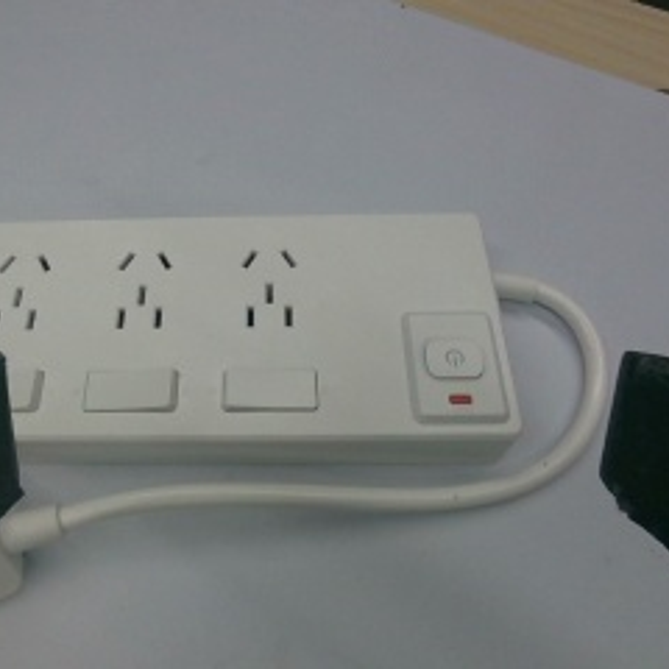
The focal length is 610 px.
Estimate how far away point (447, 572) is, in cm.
18.5
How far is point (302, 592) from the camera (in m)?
0.185
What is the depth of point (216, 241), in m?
0.221
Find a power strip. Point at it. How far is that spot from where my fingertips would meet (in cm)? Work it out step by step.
Where the fingertips would meet: at (297, 369), depth ≈ 11.2 cm
Power strip: at (213, 341), depth ≈ 20.1 cm
Ahead = object depth − fingertip depth = 20.1 − 11.2 = 8.9 cm
Right of the fingertips ≈ -2.1 cm
Down from the fingertips ≈ -0.4 cm
Distance = √(ahead² + right² + down²) = √(8.9² + (-2.1)² + (-0.4)²) = 9.2 cm
